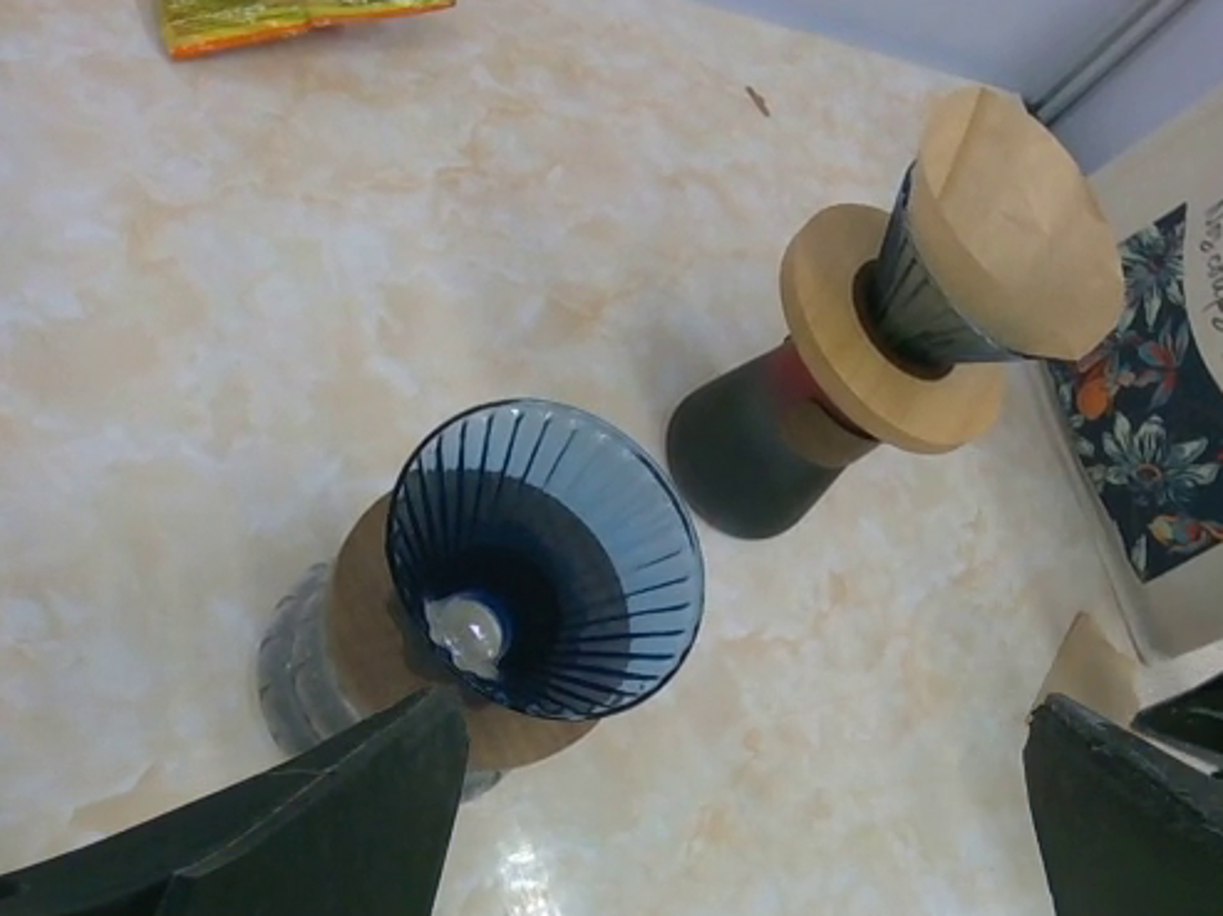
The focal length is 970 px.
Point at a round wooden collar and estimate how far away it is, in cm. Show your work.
Position in the image: (380, 666)
Edge pixels: (337, 564), (522, 765)
Span in the image = sqrt((522 - 337)^2 + (765 - 564)^2) = 273 px
Real span: about 8.3 cm
Distance from the camera = focal length * real span / span in the image = 970 * 8.3 / 273 = 29.5 cm
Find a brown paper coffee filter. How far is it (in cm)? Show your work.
Position in the image: (1013, 239)
Edge pixels: (932, 111), (1090, 349)
Span in the image = sqrt((1090 - 932)^2 + (349 - 111)^2) = 286 px
Real span: about 10.8 cm
Distance from the camera = focal length * real span / span in the image = 970 * 10.8 / 286 = 36.6 cm
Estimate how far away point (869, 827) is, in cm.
50.6
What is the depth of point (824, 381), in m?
0.40
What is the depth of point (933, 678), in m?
0.57
